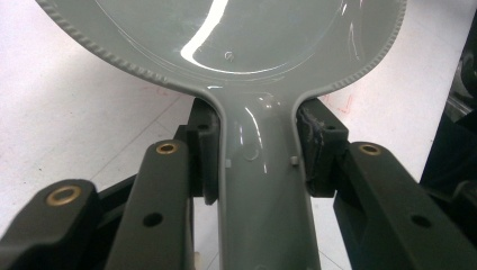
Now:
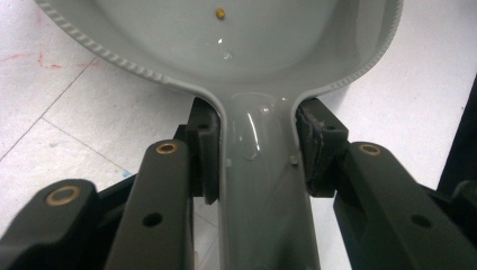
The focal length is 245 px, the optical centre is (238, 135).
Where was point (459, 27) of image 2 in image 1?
[424, 87]
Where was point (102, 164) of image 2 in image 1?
hidden
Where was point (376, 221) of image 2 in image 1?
on the gripper
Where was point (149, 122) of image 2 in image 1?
hidden
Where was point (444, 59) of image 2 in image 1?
[415, 106]
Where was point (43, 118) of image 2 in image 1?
[156, 120]
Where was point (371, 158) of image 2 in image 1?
on the gripper
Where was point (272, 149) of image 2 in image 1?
moved
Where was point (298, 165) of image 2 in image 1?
on the gripper
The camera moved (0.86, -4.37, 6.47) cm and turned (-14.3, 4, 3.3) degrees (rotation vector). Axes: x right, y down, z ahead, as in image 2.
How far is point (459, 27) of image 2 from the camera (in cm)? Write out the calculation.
Same point in image 1: (424, 87)
Lens distortion: small
Without the rotation = (424, 87) rotated by (14.3, -4, -3.3) degrees = (408, 12)
Parallax in x = 408 - 459 = -51 px
Pixels from centre = 408 - 238 = 170 px
Depth = (focal length * move right - pixels from centre * move ahead) / parallax = (245 * 0.86 - 170 * 6.47) / (-51) = (210.7 - 1099.9) / (-51) = -889.2 / (-51) = 17.4 cm
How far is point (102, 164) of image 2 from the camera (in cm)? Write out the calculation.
Same point in image 1: hidden, so can't triangulate
Estimated depth ~ 10.6 cm
